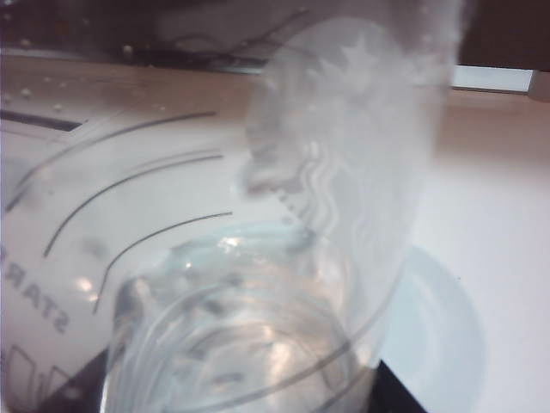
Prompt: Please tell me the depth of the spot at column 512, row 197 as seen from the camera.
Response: Roughly 0.200 meters

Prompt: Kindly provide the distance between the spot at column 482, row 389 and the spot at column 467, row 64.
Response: Roughly 0.242 meters

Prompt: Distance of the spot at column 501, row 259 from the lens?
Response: Roughly 0.168 meters

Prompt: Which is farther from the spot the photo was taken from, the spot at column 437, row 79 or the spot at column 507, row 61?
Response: The spot at column 437, row 79

